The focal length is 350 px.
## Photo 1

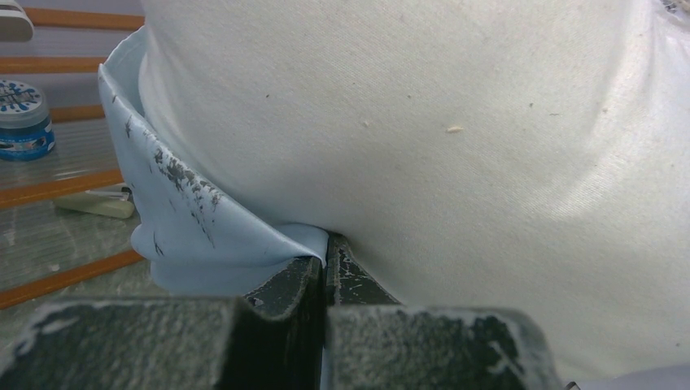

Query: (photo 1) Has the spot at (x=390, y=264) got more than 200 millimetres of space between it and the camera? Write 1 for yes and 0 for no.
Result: 0
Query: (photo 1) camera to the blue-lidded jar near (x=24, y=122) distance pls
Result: around 381 millimetres
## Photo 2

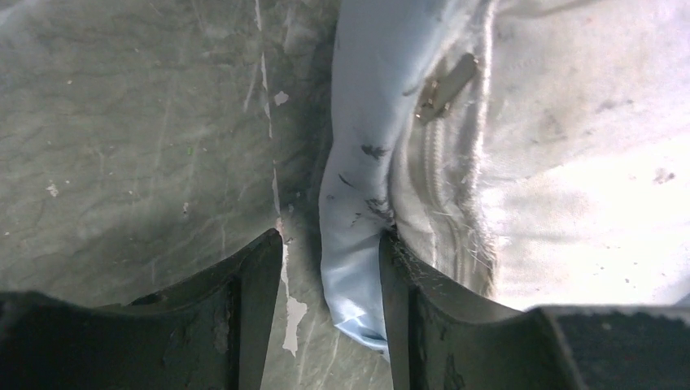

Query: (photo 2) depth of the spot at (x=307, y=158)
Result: around 202 millimetres
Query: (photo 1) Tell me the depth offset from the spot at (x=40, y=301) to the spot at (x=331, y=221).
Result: around -325 millimetres
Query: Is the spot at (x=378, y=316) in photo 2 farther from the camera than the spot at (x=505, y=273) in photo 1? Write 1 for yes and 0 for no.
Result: 1
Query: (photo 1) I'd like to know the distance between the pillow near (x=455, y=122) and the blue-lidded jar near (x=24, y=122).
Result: around 472 millimetres
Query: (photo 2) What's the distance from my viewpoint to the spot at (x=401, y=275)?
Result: around 96 millimetres
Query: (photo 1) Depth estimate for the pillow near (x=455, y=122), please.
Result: around 119 millimetres
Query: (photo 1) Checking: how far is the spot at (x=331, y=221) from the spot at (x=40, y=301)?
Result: around 527 millimetres
